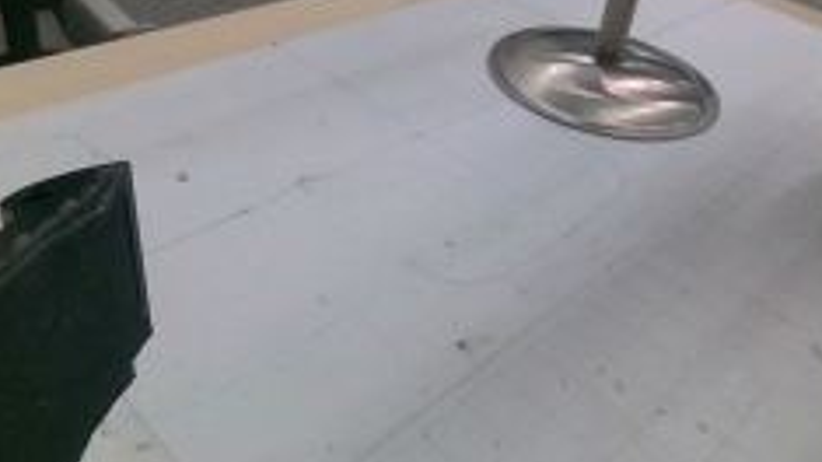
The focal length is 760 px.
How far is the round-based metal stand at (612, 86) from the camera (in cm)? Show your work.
Physical size ≈ 14.5 cm
Edges: (490, 58), (715, 110)
Apparent size = √((715 - 490)² + (110 - 58)²) = 231 px
Depth = focal length × physical size / apparent size = 760 × 14.5 / 231 = 47.7 cm
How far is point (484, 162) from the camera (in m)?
0.395
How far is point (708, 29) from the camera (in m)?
0.597
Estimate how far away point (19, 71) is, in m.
0.437
